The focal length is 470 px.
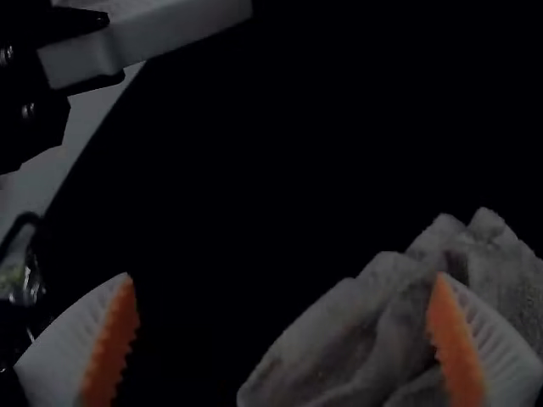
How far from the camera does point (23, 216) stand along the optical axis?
49.2cm

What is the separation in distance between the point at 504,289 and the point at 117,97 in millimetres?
403

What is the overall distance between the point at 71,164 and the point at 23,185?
0.141 metres

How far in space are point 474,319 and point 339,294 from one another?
0.054 metres

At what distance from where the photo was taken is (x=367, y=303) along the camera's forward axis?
0.477ft

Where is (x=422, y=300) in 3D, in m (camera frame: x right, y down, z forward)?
(0.045, 0.027, 0.139)

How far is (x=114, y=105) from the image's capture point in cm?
43.1

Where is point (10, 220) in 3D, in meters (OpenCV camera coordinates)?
(-0.352, 0.008, 0.521)

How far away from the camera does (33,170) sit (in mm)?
515

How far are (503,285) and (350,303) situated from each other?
0.051m

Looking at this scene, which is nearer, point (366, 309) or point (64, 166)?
point (366, 309)

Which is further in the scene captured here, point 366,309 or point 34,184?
point 34,184

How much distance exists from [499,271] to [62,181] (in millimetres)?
438

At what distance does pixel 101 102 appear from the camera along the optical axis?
17.61 inches

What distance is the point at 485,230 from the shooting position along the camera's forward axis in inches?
6.00

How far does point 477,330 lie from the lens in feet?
0.345

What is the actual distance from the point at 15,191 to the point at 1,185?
0.085 meters

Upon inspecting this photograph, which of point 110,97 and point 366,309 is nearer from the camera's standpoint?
point 366,309

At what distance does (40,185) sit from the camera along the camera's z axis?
0.485 meters

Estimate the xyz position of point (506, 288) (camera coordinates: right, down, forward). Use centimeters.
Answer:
(7.1, 2.3, 12.8)

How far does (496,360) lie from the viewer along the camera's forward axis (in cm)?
9.4
